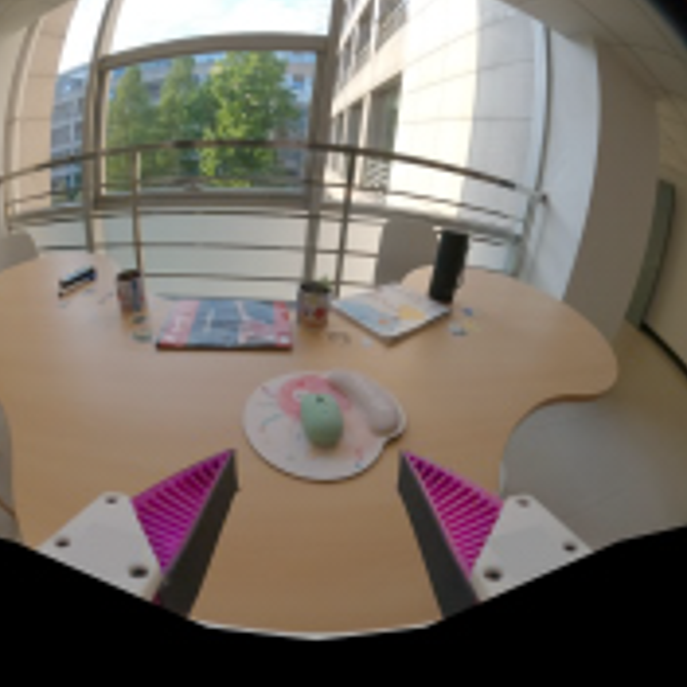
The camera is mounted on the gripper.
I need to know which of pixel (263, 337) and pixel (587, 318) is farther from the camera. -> pixel (587, 318)
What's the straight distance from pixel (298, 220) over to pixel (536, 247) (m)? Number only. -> 1.69
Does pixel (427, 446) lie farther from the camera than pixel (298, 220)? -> No
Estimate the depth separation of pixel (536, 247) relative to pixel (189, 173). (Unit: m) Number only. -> 0.41
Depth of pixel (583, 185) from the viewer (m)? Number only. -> 1.57
